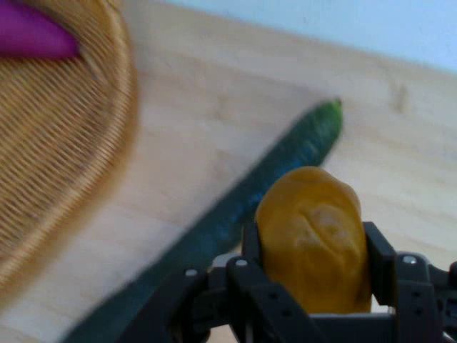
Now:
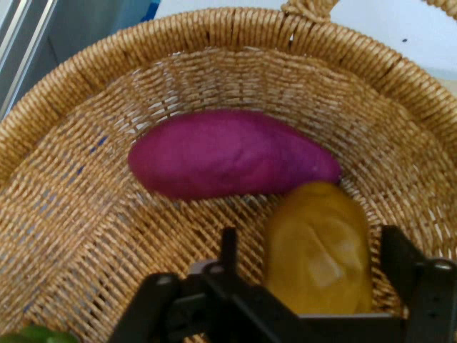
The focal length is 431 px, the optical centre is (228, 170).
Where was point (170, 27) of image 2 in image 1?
out of view
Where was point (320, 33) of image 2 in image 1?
out of view
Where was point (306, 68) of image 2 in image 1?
out of view
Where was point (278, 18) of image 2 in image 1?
out of view
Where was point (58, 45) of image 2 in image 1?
out of view
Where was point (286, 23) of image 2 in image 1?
out of view
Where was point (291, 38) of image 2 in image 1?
out of view
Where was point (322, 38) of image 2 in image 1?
out of view
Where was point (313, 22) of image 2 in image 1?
out of view
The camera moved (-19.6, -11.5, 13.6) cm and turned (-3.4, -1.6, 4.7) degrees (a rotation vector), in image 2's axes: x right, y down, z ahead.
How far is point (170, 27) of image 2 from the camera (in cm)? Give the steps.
In image 1: out of view, so can't triangulate
Depth ≈ 21.9 cm
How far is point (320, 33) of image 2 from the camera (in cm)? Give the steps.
In image 1: out of view, so can't triangulate
Depth ≈ 21.0 cm
